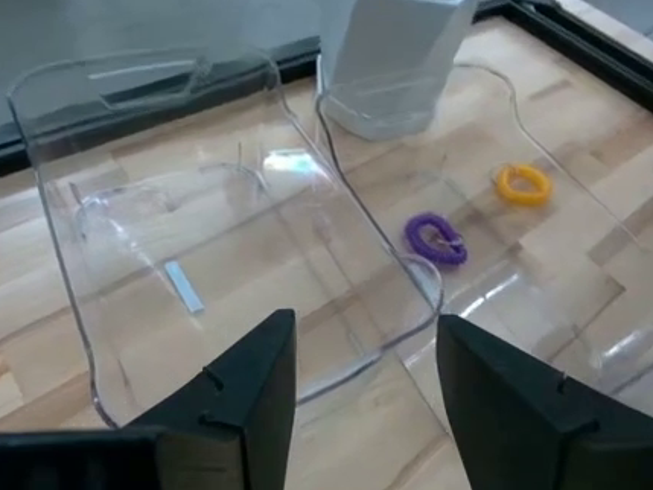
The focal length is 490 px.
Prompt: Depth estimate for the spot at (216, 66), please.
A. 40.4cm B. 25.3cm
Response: A

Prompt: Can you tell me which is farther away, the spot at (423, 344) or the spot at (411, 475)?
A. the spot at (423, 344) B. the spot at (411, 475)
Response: A

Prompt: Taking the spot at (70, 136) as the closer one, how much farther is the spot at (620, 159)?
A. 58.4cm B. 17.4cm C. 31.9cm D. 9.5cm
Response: B

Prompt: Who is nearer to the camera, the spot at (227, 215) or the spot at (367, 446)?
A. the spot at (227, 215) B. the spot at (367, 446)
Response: B

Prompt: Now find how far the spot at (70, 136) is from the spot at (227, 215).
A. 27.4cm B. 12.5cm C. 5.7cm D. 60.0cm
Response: B

